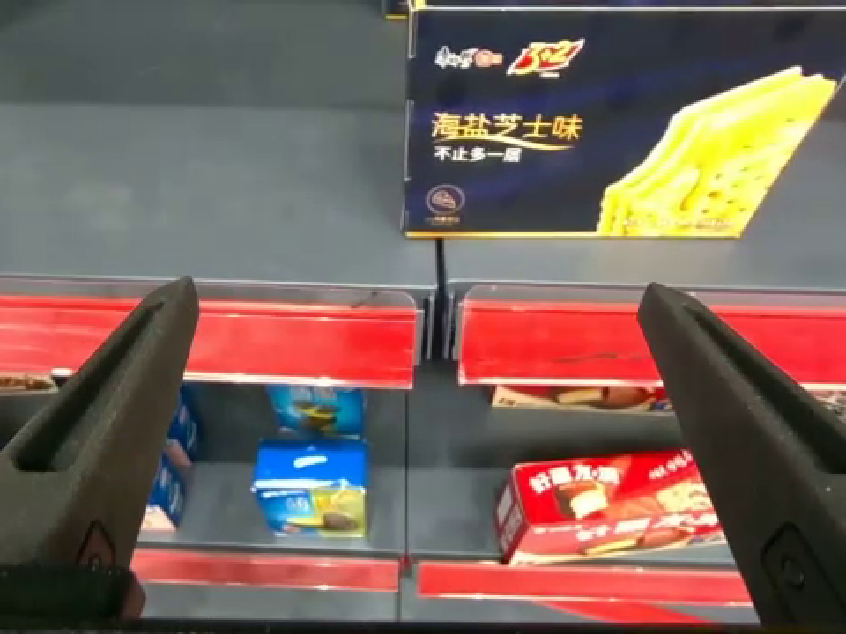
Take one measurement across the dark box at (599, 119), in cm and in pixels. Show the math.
True size ≈ 15.5 cm
Opposite edges: (406, 118), (815, 121)
Size in the image = √((815 − 406)² + (121 − 118)²) = 409 px
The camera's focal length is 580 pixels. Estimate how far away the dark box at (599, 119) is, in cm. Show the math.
Distance = focal length × true size / size in the image = 580 × 15.5 / 409 = 22.0 cm
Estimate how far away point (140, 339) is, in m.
0.099
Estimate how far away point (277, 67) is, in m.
0.362
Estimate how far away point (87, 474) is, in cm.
7.5
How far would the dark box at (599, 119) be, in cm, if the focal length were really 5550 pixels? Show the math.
Distance = focal length × true size / size in the image = 5550 × 15.5 / 409 = 210.3 cm
